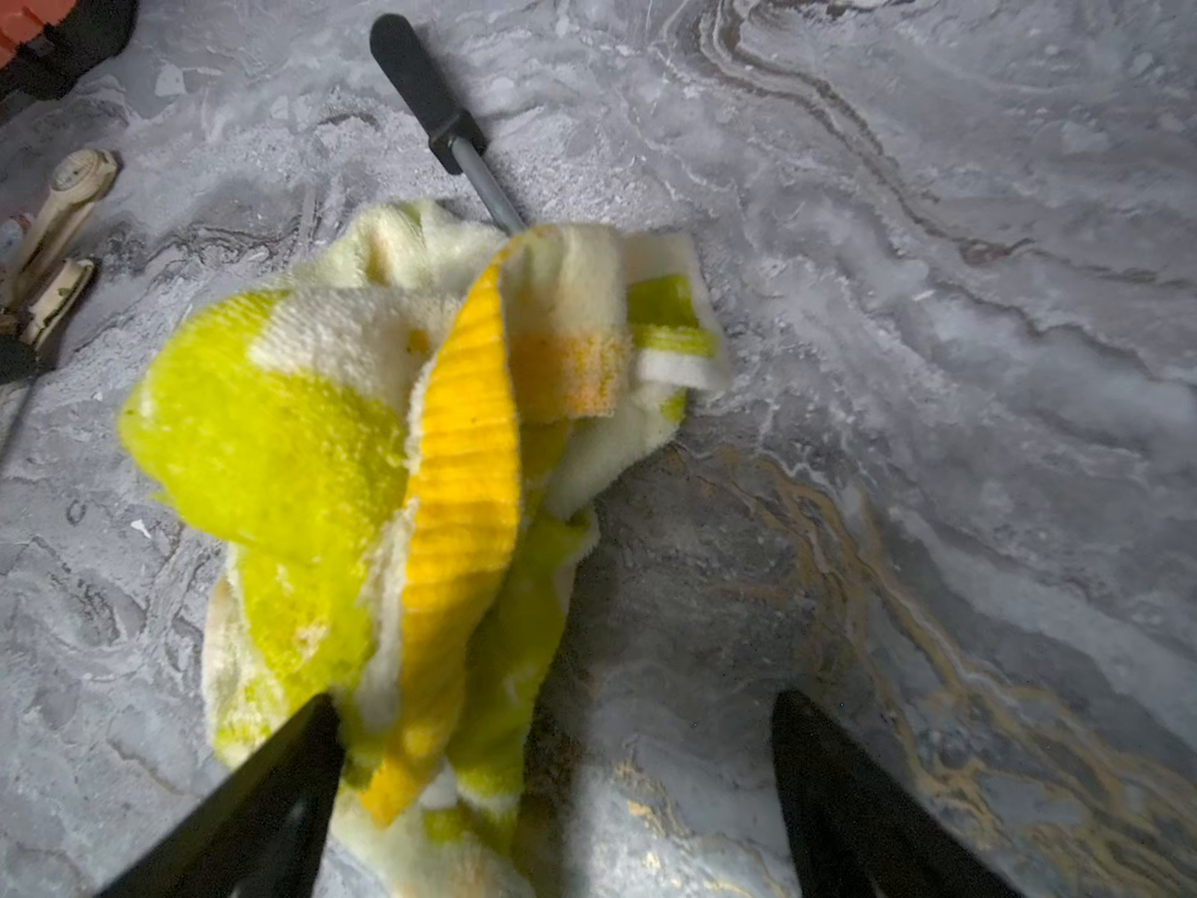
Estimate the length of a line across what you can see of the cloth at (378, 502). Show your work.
Real span ≈ 10.7 cm
Endpoints: (125, 404), (573, 578)
Apparent span = sqrt((573 - 125)^2 + (578 - 404)^2) = 481 px
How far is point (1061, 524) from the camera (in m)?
0.111
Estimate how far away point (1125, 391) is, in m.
0.112
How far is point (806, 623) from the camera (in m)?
0.124
